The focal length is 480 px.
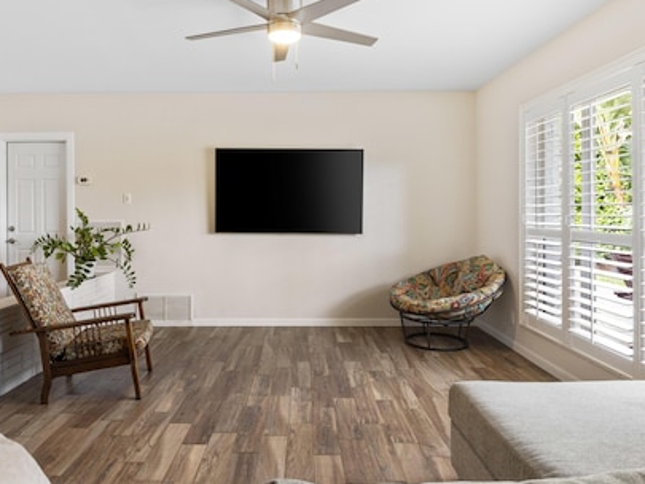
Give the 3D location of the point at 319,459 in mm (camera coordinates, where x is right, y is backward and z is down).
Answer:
(-24, -2370, 1042)

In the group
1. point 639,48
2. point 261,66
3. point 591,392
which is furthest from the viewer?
point 261,66

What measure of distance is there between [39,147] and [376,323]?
4.08 m

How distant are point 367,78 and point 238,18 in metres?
1.77

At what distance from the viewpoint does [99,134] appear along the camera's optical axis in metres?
4.86

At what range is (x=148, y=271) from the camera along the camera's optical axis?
16.3ft

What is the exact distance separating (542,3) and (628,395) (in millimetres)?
2274

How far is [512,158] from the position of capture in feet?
14.2

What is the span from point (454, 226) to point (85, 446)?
393 centimetres

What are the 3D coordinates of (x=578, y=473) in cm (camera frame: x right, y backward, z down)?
(66, -133, 60)

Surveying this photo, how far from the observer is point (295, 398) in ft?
10.2

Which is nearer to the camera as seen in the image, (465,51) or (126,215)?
(465,51)

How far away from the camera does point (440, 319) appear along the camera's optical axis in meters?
4.20

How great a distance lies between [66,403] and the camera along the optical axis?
293 cm

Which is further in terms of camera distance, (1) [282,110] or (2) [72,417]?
(1) [282,110]

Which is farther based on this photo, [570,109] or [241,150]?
[241,150]

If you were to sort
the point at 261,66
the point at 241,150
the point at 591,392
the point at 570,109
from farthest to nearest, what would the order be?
the point at 241,150 → the point at 261,66 → the point at 570,109 → the point at 591,392

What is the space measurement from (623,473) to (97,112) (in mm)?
5259

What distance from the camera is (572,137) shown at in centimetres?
340

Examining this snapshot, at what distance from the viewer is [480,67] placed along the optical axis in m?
4.22

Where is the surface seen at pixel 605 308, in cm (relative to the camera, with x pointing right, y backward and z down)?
(173, -309, 40)

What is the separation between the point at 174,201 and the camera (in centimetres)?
495

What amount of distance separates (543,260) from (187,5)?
3163 mm
